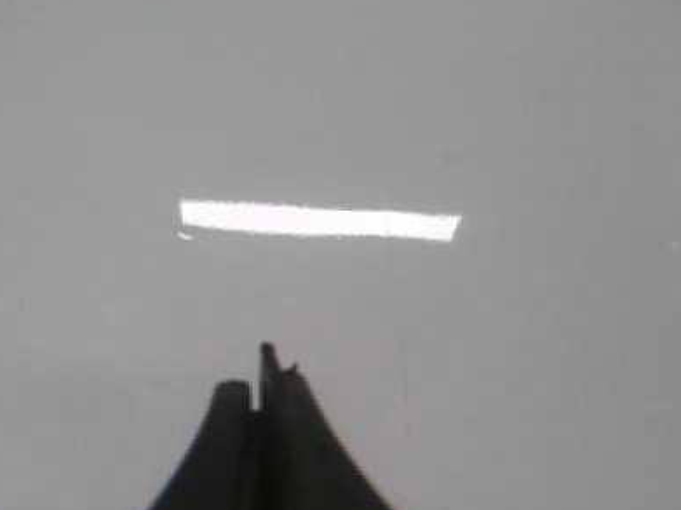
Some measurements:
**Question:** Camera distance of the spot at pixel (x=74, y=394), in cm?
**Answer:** I'd estimate 35.3cm.

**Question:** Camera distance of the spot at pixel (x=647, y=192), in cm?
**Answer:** I'd estimate 38.6cm.

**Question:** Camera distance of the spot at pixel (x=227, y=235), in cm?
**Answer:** I'd estimate 36.5cm.

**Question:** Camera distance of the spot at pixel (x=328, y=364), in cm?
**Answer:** I'd estimate 36.5cm.

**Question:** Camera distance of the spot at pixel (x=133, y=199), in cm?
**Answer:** I'd estimate 36.2cm.

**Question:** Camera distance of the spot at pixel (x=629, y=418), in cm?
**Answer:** I'd estimate 37.5cm.

